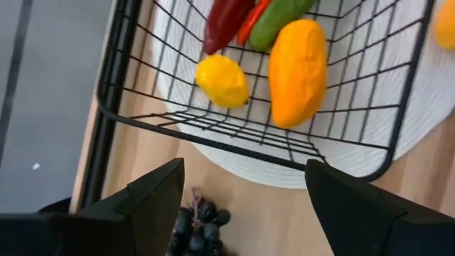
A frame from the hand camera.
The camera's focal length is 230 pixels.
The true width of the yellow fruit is 6.6 centimeters.
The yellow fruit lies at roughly 24.9 centimeters from the camera.
